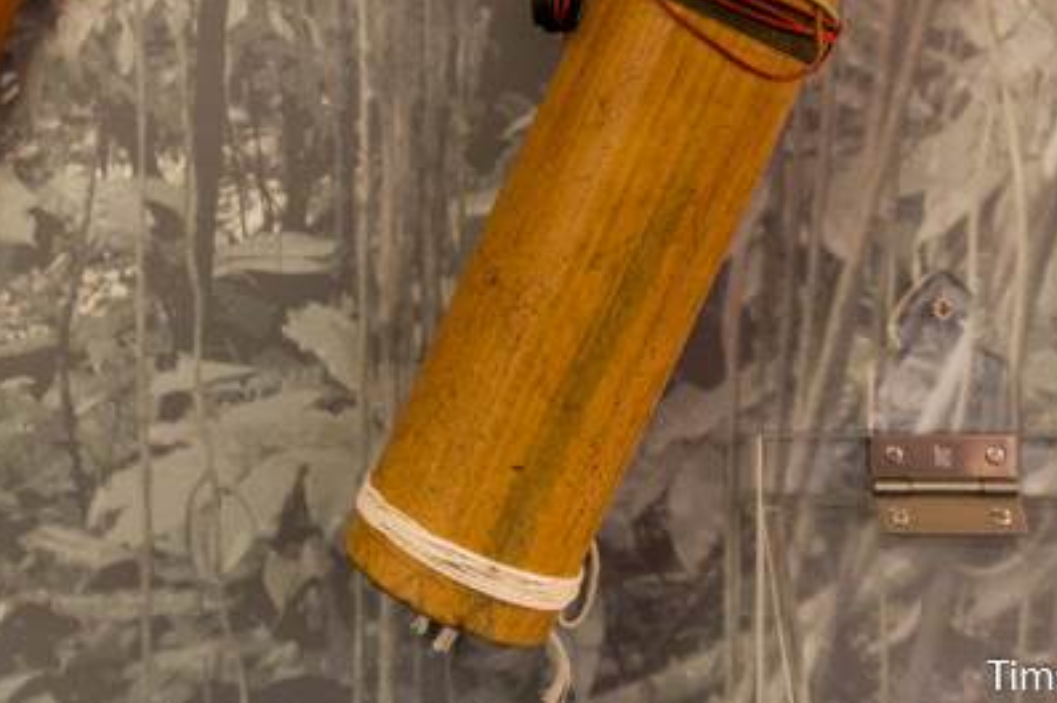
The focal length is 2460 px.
What's the real length of the white string wrapping at (464, 560), longest dimension? Tell me briefly. -> Best guess, 73 millimetres.
Tell me the distance between the bamboo container at (658, 115) and the white string wrapping at (464, 560). Tell me briefly. -> Somewhere around 155 millimetres.
What distance is the bamboo container at (658, 115) from the camera at? Tell me briefly. -> Roughly 792 millimetres from the viewpoint.
Can you tell how far the white string wrapping at (464, 560) is from the camera? Tell me briefly. -> Looks like 788 millimetres.
